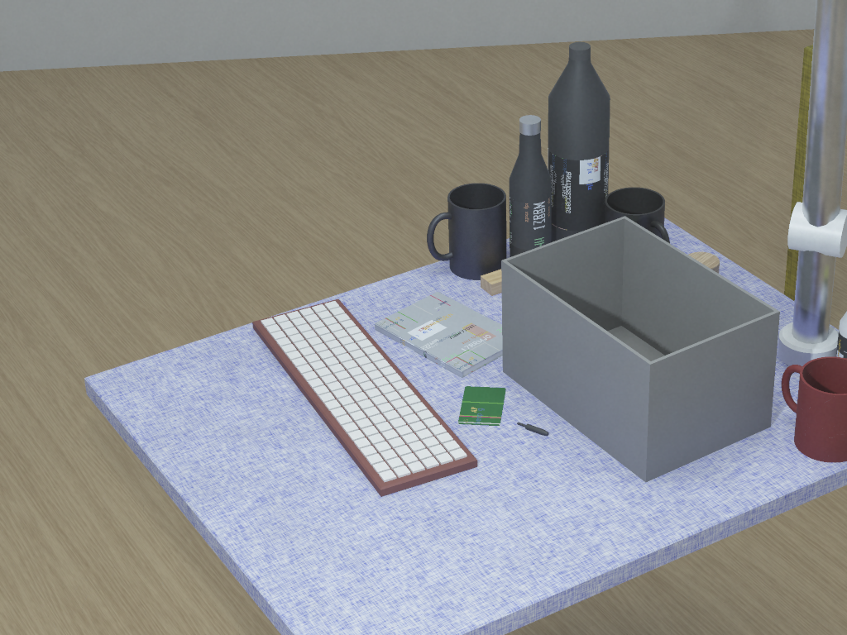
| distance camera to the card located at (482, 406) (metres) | 2.35 |
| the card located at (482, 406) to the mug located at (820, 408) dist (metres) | 0.43 |
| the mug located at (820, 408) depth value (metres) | 2.19 |
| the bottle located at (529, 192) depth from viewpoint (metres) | 2.57 |
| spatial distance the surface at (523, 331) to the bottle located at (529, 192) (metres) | 0.30 |
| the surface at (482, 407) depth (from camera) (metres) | 2.35 |
